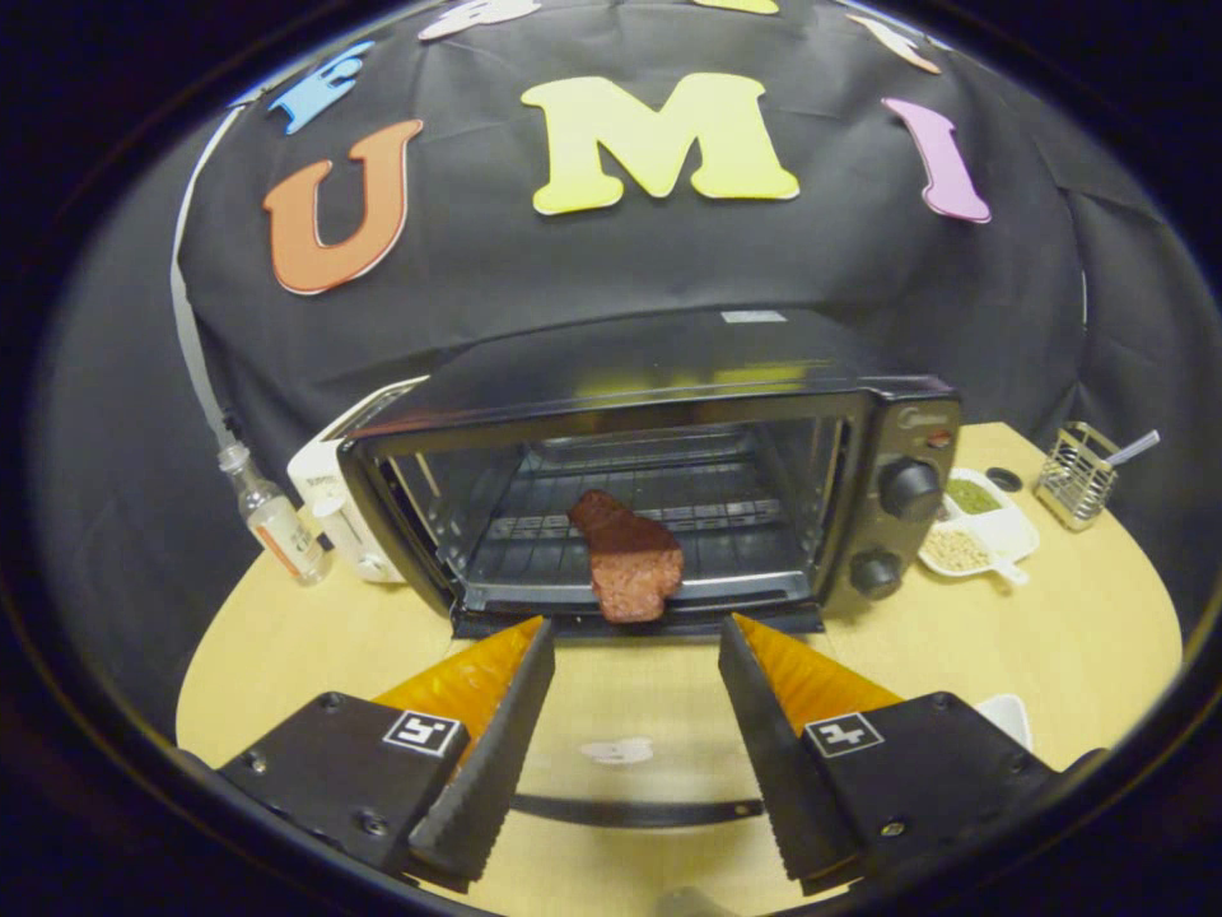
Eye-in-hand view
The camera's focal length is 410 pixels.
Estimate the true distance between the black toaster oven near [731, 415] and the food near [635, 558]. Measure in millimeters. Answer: 127 mm
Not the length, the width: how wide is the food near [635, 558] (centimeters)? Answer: 5.6 cm
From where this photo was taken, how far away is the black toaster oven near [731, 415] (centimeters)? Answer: 16.8 cm
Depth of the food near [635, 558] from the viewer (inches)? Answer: 9.8 in
